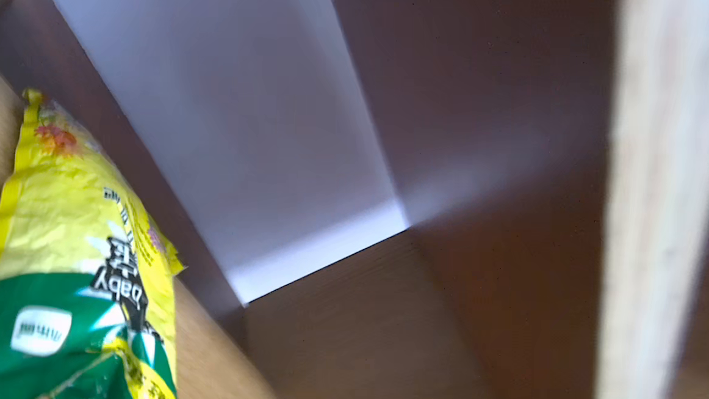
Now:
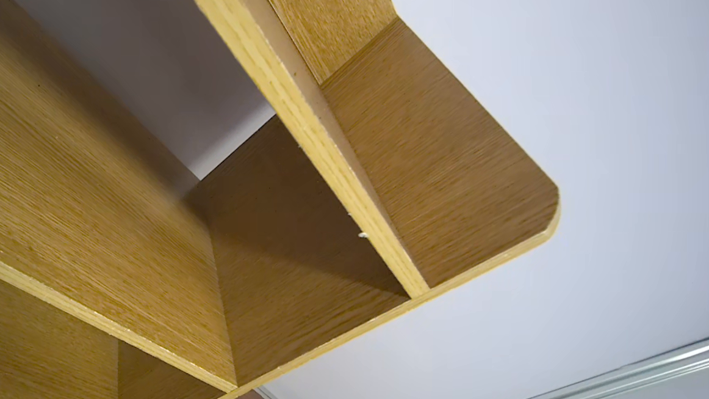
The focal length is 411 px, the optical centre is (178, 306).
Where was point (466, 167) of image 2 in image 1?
out of view
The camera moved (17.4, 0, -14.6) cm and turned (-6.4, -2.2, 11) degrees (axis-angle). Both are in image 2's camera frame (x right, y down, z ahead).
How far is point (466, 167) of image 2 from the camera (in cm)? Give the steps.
Match in image 1: out of view, so can't triangulate
Depth ≈ 26.5 cm
